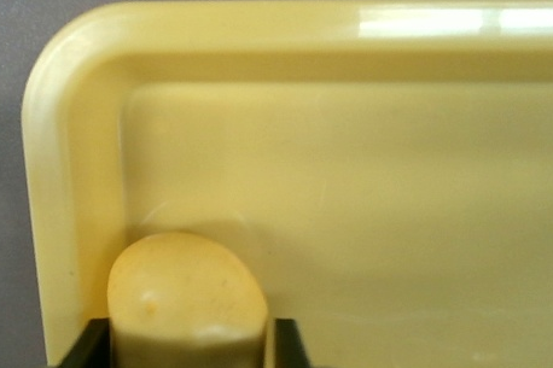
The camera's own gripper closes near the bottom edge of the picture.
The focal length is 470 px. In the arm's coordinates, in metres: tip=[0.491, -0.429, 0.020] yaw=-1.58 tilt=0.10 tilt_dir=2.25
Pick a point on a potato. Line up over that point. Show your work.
Potato: at (190, 296)
Going straight down, the gripper lands at: (192, 362)
Gap right in the image: about 0.001 m
Gap up in the image: about 0.028 m
Image right, in the arm's axes = (cos(yaw), sin(yaw)) = (cos(-1.58), sin(-1.58)) = (-0.009, -1.000)
Image up, in the arm's axes = (-sin(yaw), cos(yaw)) = (1.000, -0.009)
Move = gap right * image right + gap up * image up = 0.001 * (-0.009, -1.000) + 0.028 * (1.000, -0.009) = (0.028, -0.001) m
Goal = tip + move = (0.491, -0.429) + (0.028, -0.001) = (0.519, -0.430) m
Length of the move = sqrt(0.028^2 + (-0.001)^2) = 0.028 m
Already lined up (within 0.02 m)? 0.028 >= 0.02, so no
